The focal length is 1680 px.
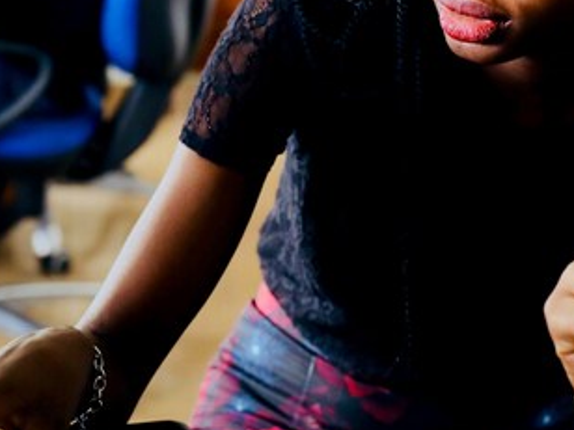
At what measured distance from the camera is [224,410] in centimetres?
146

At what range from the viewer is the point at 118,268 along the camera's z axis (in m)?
1.33

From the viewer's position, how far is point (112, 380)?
122cm

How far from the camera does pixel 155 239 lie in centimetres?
133

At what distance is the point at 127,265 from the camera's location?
132 centimetres

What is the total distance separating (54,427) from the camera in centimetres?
108

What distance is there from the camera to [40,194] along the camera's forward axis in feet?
10.5

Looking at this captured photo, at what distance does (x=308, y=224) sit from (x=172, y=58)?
1211mm

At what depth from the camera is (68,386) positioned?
113cm

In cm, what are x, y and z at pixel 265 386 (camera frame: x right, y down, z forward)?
(-2, 15, 145)

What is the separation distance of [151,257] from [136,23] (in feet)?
4.04

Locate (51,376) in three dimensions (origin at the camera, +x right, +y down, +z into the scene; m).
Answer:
(-0.16, 0.11, 1.12)

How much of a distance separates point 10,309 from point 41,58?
612mm

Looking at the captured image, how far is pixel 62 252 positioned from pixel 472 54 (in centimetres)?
204

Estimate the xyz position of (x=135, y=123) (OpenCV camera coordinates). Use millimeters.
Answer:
(-237, -143, 2619)

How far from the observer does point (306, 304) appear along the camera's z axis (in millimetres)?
1420
